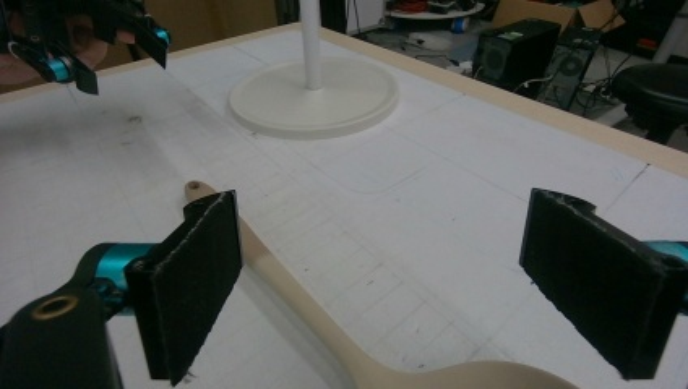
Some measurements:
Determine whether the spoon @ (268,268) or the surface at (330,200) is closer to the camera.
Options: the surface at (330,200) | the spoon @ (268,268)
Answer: the spoon @ (268,268)
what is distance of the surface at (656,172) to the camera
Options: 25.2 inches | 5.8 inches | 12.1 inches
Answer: 12.1 inches
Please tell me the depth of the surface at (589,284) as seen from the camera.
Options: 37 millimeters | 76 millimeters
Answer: 76 millimeters
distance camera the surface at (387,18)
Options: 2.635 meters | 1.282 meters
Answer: 2.635 meters
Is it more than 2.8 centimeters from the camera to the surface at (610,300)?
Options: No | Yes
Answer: Yes
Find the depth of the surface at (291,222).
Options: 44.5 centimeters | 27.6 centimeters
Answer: 27.6 centimeters
